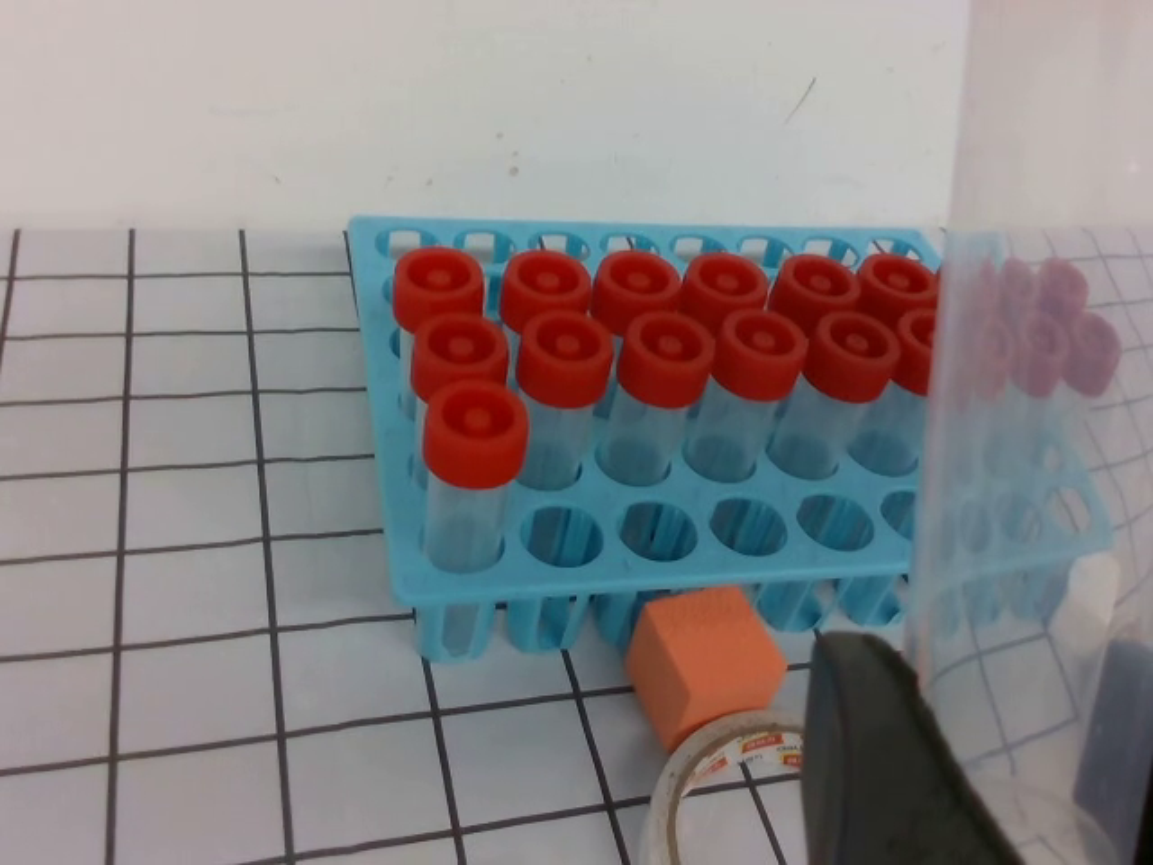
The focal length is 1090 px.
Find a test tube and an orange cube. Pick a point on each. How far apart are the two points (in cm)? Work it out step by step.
Test tube: pixel (438, 280), depth ~ 34.2 cm
Orange cube: pixel (703, 662), depth ~ 34.1 cm
Offset across the image ~ 14.5 cm
Depth offset = 34.2 - 34.1 = 0.1 cm
Total distance = sqrt(offset across the image**2 + depth offset**2) = sqrt(14.5**2 + 0.1**2) = 14.5 cm
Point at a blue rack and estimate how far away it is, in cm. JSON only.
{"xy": [602, 545], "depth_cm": 34.8}
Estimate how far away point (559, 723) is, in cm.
35.5
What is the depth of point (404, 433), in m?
0.370
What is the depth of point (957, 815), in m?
0.079
